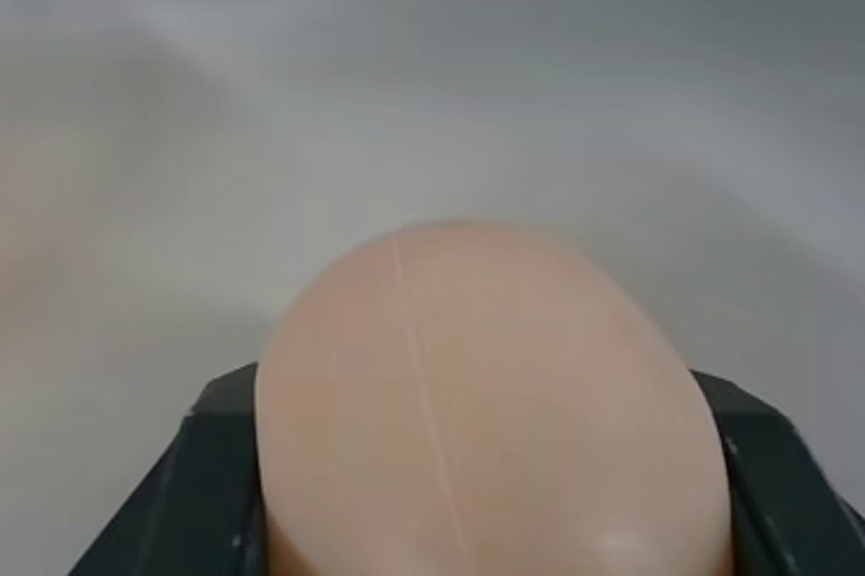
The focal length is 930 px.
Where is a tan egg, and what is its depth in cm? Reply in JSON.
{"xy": [492, 469], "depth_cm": 6.5}
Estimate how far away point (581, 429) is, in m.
0.067
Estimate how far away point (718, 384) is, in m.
0.085
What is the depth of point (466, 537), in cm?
6.3
